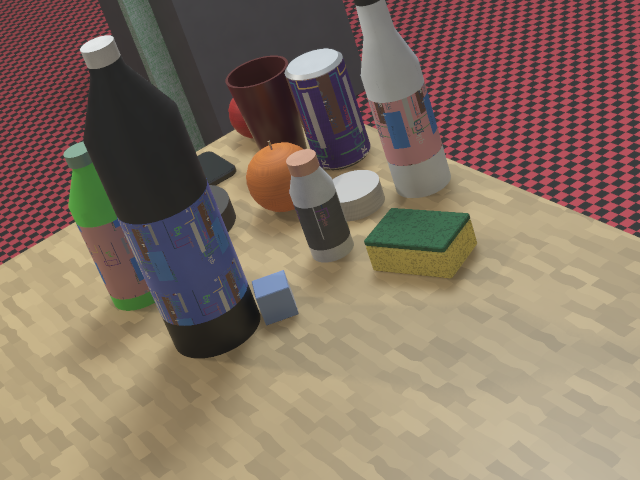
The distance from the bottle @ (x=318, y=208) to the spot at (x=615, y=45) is 187 centimeters.
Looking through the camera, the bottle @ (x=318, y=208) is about 126 centimeters away.
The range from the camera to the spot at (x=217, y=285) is 119 centimeters.
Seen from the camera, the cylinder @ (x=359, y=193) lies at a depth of 134 centimeters.
